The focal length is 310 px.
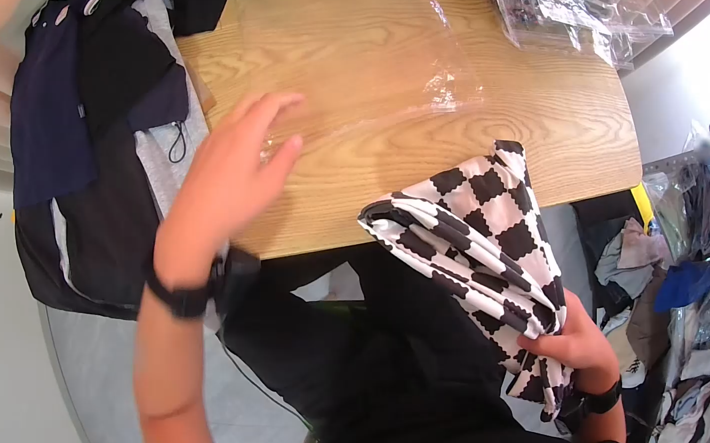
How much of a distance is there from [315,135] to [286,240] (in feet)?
0.427

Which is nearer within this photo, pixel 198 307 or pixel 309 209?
pixel 198 307

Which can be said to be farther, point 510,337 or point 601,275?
point 601,275

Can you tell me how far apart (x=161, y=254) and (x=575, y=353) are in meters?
0.380

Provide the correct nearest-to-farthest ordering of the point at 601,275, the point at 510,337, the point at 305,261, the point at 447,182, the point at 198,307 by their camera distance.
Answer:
the point at 198,307
the point at 510,337
the point at 447,182
the point at 305,261
the point at 601,275

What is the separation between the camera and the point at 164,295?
0.197 m

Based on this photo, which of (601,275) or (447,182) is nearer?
(447,182)

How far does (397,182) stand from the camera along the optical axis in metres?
0.352

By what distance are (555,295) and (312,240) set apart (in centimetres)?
27.0

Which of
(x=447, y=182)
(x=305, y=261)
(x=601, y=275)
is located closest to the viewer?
(x=447, y=182)

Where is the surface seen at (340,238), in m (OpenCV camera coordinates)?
(-0.016, 0.020, 0.347)

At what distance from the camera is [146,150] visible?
1.055 feet

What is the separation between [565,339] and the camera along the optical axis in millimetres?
230

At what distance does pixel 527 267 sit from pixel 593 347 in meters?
0.121

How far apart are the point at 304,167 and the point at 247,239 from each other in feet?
0.356

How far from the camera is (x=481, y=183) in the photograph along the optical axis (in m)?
0.301

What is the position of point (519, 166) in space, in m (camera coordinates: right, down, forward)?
(0.181, -0.060, 0.298)

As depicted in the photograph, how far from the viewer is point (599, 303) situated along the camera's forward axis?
895 mm

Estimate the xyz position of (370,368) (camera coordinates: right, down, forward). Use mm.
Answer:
(26, 233, 448)

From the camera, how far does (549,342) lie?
0.775 feet

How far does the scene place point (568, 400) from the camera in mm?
247

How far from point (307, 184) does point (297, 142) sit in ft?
0.323

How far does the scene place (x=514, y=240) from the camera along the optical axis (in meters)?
0.273
